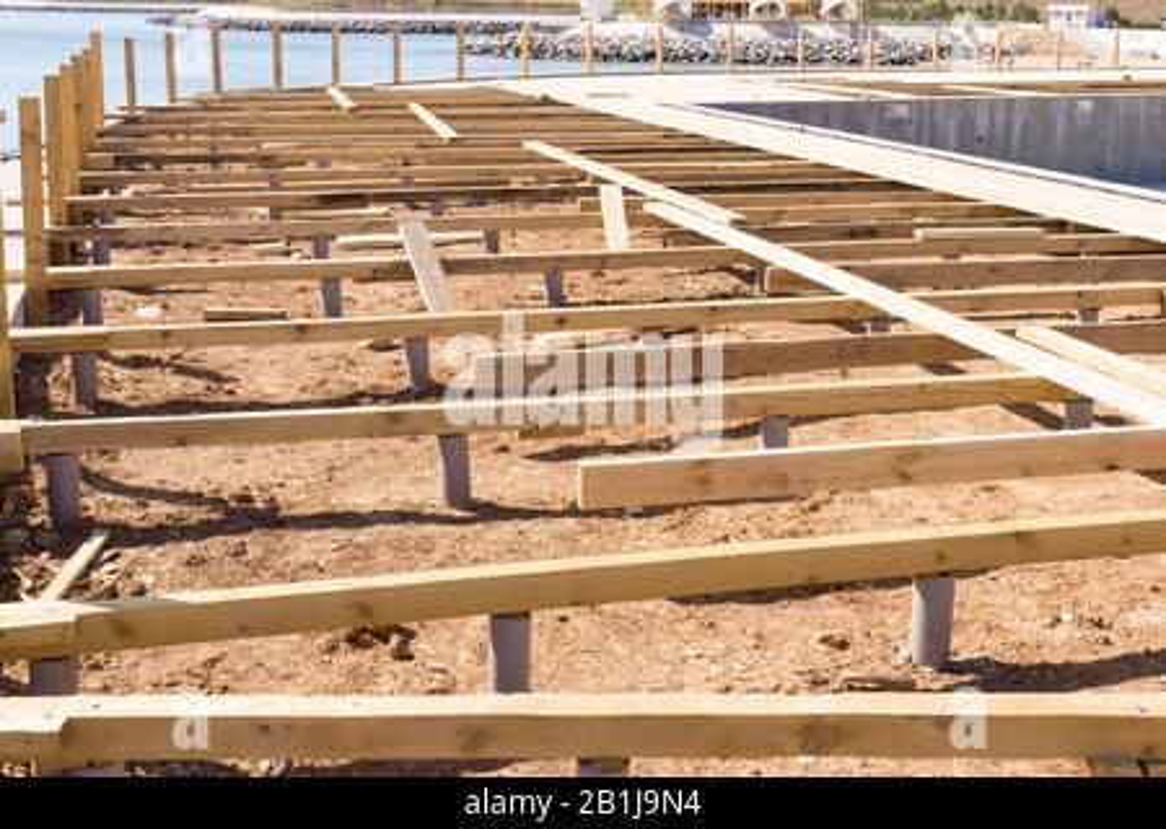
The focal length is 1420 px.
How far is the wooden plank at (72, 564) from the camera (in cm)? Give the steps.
Opposite edges: (105, 529), (47, 601)
Actual size: about 34.4 cm
Size in the image = sqrt((105 - 47)^2 + (601 - 529)^2) = 92 px
Distance = focal length * actual size / size in the image = 1420 * 34.4 / 92 = 531.0 cm
